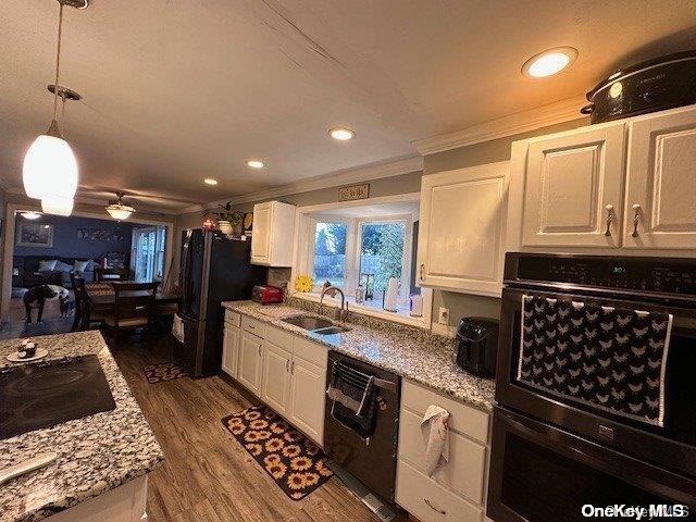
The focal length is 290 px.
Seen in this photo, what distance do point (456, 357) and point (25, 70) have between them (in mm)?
2710

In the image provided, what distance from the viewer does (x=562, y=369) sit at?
3.46 ft

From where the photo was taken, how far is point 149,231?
8539 millimetres

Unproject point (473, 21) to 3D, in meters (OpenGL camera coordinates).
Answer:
(0.43, 0.82, -0.99)

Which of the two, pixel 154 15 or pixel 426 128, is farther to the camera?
pixel 426 128

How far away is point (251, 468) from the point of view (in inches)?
78.9

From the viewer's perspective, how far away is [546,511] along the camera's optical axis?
1.11 meters

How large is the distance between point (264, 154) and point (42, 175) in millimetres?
1633

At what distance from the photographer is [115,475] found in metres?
0.75

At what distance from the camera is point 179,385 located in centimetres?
313

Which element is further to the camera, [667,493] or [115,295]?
[115,295]

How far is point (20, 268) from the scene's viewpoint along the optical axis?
8477 millimetres

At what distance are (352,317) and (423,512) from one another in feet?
4.97

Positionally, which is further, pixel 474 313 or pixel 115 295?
pixel 115 295

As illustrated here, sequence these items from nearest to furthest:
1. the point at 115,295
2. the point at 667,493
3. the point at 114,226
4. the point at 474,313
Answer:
the point at 667,493 → the point at 474,313 → the point at 115,295 → the point at 114,226

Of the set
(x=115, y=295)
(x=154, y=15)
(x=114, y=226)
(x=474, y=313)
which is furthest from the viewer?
(x=114, y=226)

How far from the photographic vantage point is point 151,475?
1912mm

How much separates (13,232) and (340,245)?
5675 mm

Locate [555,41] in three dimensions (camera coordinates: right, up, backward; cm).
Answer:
(75, 80, -106)

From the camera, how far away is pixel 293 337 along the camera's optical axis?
2.41 meters

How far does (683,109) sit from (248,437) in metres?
3.01

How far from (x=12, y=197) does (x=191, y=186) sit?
346 cm

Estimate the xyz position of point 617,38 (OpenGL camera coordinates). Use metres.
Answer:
(0.95, 0.78, -1.03)
